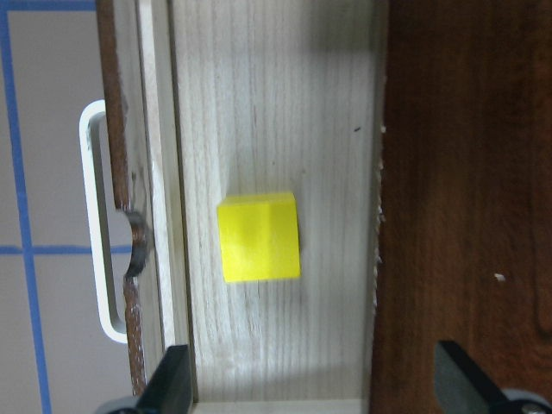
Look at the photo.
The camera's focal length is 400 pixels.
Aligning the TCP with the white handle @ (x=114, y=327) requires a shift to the left.
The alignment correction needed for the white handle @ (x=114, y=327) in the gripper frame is 12.7 centimetres left and 3.8 centimetres down.
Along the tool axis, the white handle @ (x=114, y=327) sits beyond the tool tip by 11.3 centimetres.
